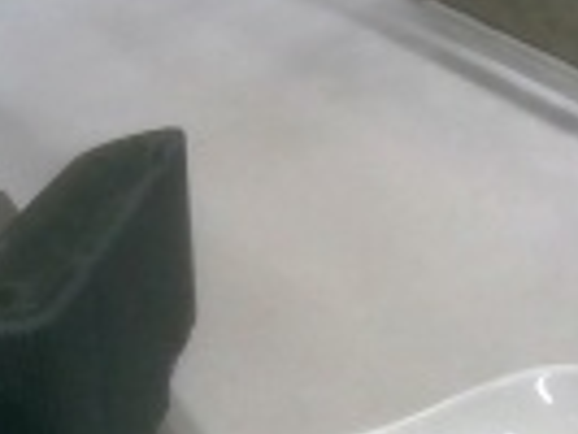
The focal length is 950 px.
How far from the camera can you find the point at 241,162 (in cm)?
28.8

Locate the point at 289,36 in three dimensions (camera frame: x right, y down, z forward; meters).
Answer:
(0.000, -0.063, 0.330)

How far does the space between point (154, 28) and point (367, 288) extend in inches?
5.91

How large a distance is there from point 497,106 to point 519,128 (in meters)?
0.01

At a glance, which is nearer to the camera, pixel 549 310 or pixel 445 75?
pixel 549 310

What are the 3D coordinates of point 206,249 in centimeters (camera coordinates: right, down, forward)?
(-2.2, 0.8, 26.6)

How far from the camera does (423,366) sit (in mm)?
227

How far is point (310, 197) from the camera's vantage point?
27.3cm

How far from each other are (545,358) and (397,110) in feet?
0.33

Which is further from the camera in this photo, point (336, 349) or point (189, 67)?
point (189, 67)

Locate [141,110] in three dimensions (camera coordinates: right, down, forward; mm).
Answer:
(-47, -35, 314)

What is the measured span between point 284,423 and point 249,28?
0.16 metres

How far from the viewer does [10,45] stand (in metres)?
0.35

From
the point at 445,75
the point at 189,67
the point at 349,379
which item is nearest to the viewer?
the point at 349,379

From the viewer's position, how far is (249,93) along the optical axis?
1.020ft

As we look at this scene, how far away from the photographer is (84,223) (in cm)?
8.1

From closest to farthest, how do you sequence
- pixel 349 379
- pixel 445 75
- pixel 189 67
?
1. pixel 349 379
2. pixel 445 75
3. pixel 189 67

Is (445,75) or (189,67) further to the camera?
(189,67)

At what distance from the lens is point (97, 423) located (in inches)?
3.03

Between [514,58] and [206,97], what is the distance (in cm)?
10.2

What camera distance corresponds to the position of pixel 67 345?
71 mm

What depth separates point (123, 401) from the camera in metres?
0.08

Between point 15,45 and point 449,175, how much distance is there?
0.17 meters
